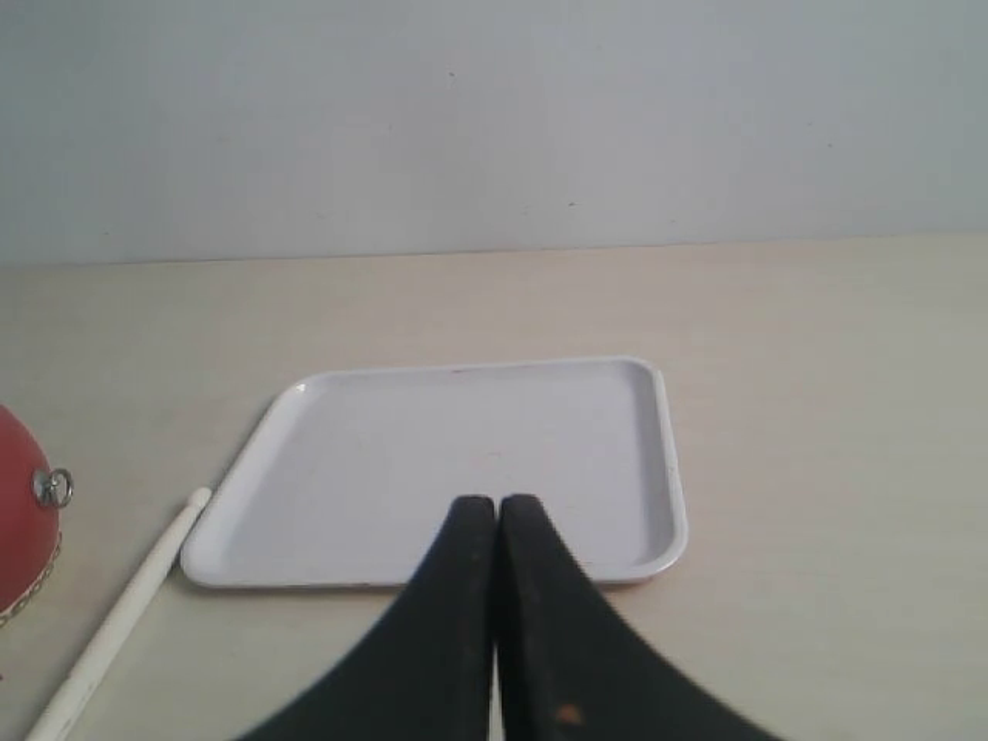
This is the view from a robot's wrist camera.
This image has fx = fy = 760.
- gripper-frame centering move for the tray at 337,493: left by 87 millimeters, then down by 163 millimeters
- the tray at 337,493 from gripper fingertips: 336 millimeters
